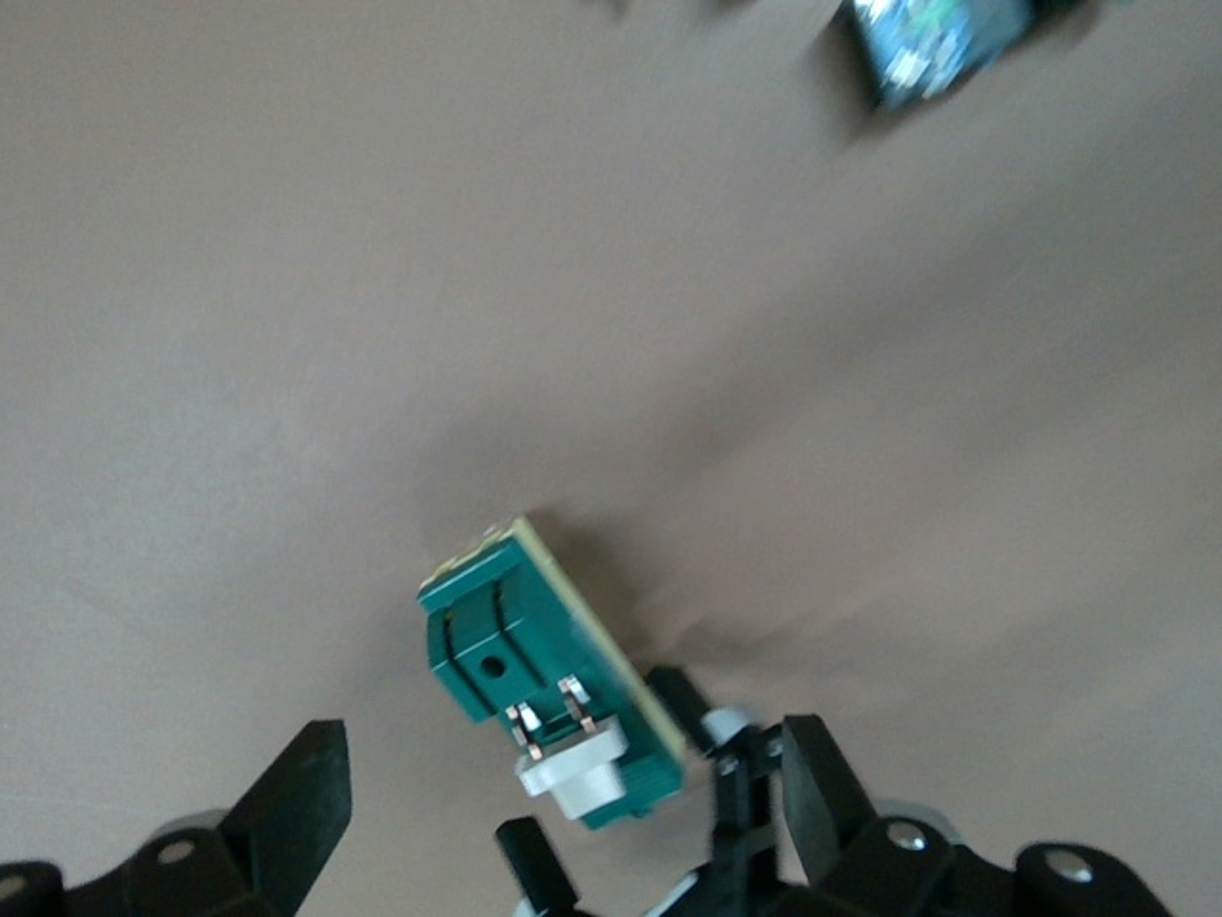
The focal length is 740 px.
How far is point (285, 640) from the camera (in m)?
0.302
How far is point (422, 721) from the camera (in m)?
0.310
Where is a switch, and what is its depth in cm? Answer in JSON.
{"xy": [508, 642], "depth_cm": 24.3}
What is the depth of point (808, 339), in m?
0.254
